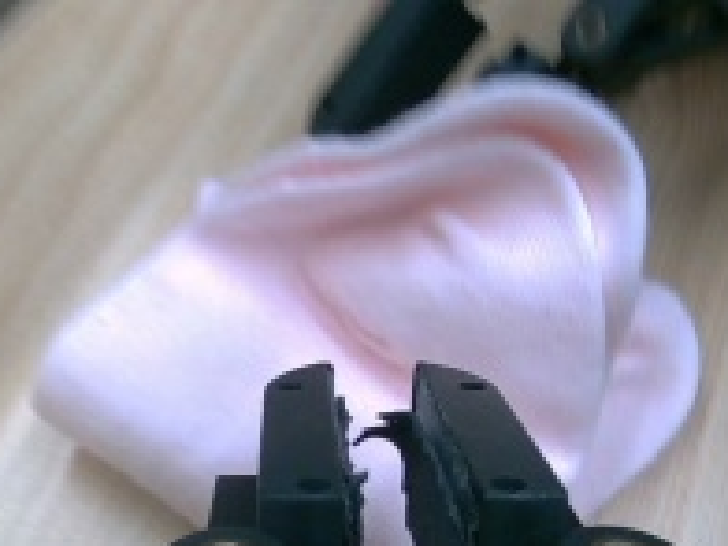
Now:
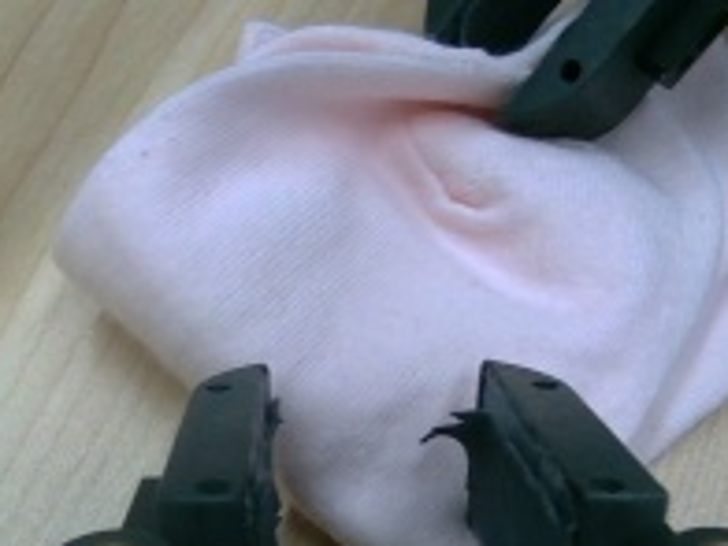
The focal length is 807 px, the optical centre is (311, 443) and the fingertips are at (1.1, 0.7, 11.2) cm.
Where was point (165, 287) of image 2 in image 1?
[130, 420]
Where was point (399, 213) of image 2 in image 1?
[329, 337]
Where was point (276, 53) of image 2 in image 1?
[234, 197]
